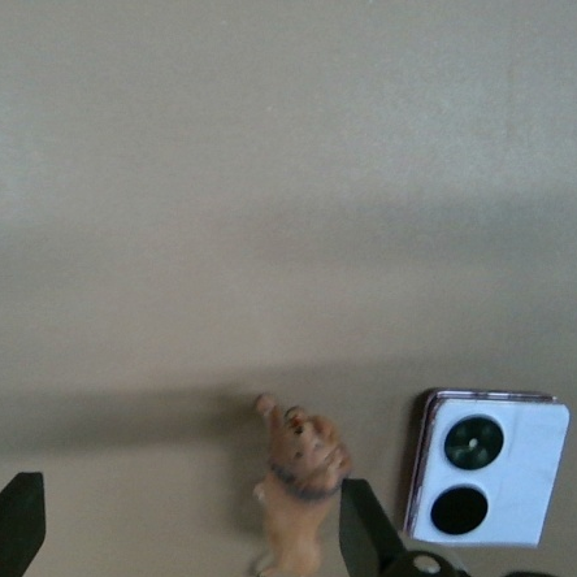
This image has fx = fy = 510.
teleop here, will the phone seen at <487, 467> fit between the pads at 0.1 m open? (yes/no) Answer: yes
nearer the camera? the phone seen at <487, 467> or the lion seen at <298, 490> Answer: the lion
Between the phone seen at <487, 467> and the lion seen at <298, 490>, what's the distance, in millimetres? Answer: ~115 mm
